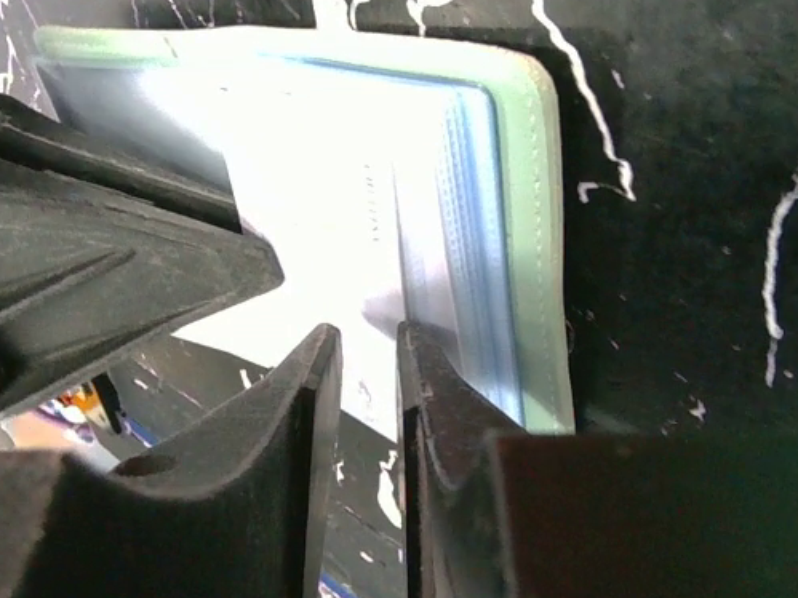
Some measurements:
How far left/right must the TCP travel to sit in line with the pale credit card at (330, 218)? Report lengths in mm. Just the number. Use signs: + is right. -7
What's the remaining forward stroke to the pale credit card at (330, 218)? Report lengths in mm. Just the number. 21
